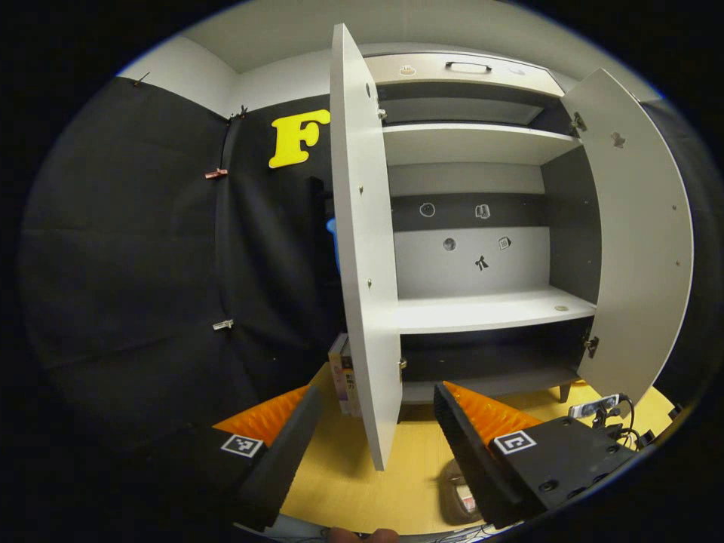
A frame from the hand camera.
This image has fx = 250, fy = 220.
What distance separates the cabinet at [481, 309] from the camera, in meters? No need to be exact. The cabinet at [481, 309] sits about 0.51 m away.
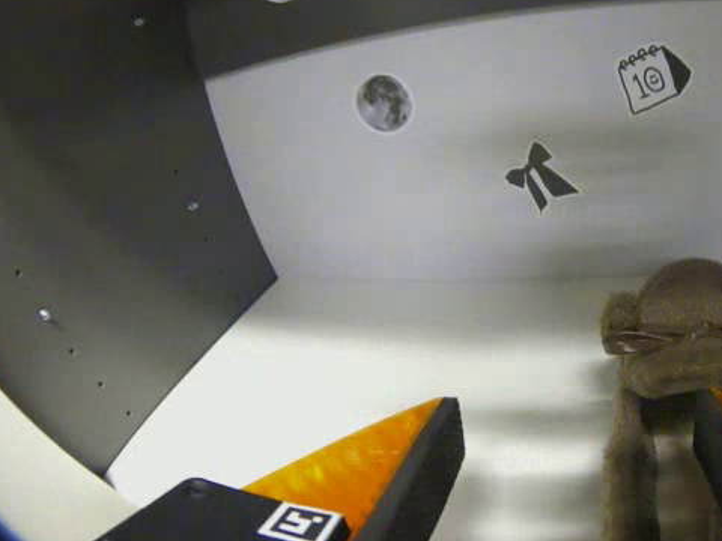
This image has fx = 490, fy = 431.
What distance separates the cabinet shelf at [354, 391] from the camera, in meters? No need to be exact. The cabinet shelf at [354, 391] sits about 0.29 m away.
